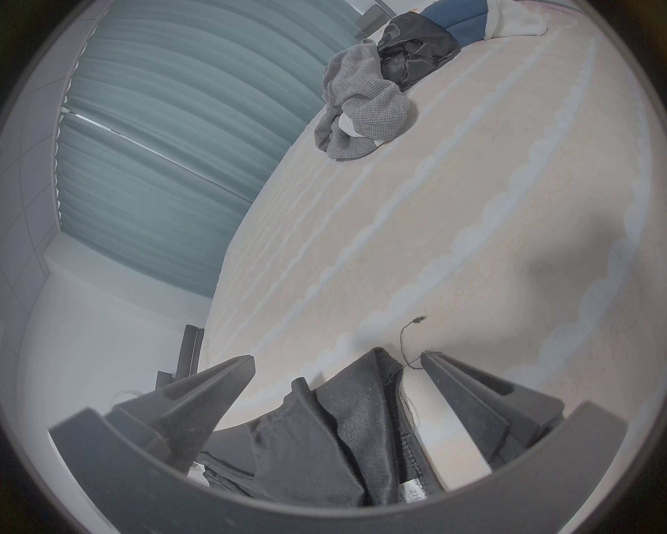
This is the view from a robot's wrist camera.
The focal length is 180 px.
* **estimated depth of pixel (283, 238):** 337 millimetres
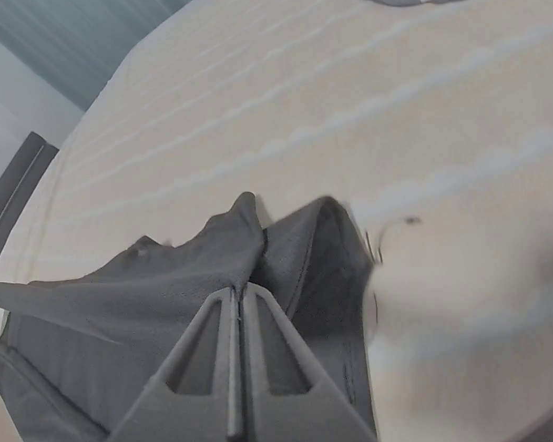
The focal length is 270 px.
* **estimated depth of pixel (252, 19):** 388 millimetres
